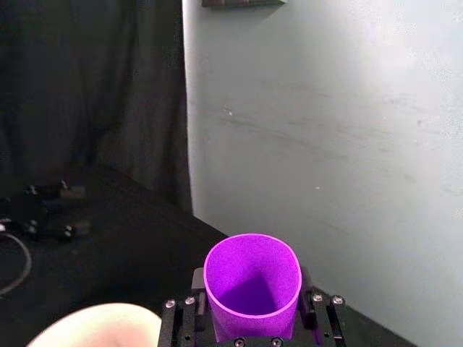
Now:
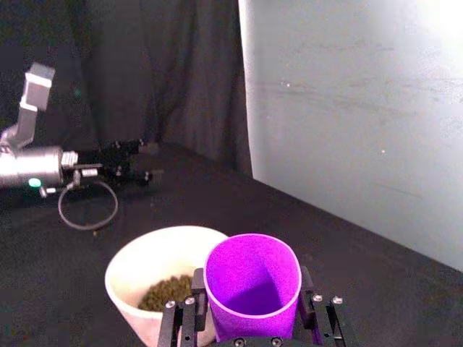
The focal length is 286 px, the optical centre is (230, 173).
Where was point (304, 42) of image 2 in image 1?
[248, 74]
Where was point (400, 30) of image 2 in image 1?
[336, 79]
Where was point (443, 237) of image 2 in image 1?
[366, 270]
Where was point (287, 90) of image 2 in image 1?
[230, 118]
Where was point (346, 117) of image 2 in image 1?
[285, 152]
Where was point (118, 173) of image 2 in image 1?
[31, 229]
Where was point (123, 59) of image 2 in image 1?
[48, 72]
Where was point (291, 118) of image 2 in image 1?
[233, 146]
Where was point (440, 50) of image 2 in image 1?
[368, 104]
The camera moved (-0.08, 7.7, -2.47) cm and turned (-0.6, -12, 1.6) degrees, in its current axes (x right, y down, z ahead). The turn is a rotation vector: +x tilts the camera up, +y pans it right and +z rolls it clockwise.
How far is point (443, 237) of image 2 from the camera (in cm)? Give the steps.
Match in image 1: (366, 270)
Lens distortion: small
Without the rotation = (366, 270) rotated by (0.6, 12, -1.6) degrees = (451, 275)
Parallax in y = 275 - 237 = 38 px
Pixels from centre = 275 - 173 = 102 px
Depth = (focal length · move down - pixels from centre · move ahead) / parallax = (286 · 7.7 - 102 · (-2.47)) / 38 = (2202.2 - (-251.94)) / 38 = 2454.14 / 38 = 64.6 cm
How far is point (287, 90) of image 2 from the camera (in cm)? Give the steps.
Match in image 1: (230, 118)
Lens distortion: small
Without the rotation = (230, 118) rotated by (0.6, 12, -1.6) degrees = (289, 113)
Parallax in y = 113 - 90 = 23 px
Pixels from centre = 113 - 173 = -60 px
Depth = (focal length · move down - pixels from centre · move ahead) / parallax = (286 · 7.7 - (-60) · (-2.47)) / 23 = (2202.2 - 148.2) / 23 = 2054 / 23 = 89.3 cm
